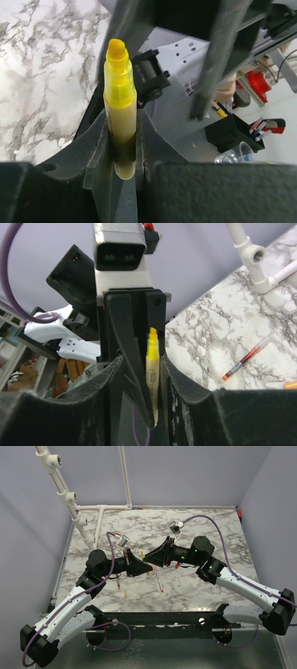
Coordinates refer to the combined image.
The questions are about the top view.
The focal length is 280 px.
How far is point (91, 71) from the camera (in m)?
0.605
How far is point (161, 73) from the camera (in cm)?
50.8
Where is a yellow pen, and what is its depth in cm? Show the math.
Location: (120, 91)
Endpoints: (105, 109), (136, 109)
Size in the image = 136 - 105 = 31 px
True size ~ 1.0 cm
Depth = focal length * true size / size in the image = 280 * 1.0 / 31 = 9.0 cm
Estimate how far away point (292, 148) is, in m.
2.470
